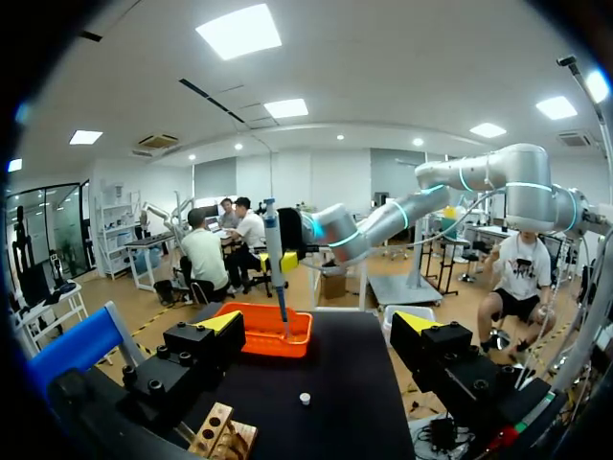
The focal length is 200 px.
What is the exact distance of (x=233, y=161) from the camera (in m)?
5.22

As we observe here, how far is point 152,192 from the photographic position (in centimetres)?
392.9

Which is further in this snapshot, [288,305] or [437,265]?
[437,265]

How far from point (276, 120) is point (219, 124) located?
3.338 feet

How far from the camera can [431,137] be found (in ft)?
11.45

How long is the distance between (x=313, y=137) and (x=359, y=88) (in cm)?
211.0

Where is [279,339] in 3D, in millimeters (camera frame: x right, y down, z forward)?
(-93, 254, 468)

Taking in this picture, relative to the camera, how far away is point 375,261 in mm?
3681

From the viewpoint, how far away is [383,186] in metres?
5.12

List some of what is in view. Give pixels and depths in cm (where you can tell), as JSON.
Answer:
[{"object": "rack", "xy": [225, 437]}, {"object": "pipette", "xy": [275, 253], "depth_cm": 32.4}, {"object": "stopper", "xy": [305, 397], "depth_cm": 33.7}, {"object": "orange tray", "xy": [253, 335], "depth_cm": 47.1}]

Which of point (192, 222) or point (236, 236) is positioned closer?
point (192, 222)

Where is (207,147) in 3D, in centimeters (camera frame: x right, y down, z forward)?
(-245.6, -210.4, 379.0)

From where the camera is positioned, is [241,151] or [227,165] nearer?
[241,151]

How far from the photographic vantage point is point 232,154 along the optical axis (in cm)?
485.6

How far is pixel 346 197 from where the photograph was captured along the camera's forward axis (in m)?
5.23

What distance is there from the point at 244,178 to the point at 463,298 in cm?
564.3

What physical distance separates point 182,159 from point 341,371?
19.249 ft

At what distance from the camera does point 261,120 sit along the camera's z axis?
9.955 ft
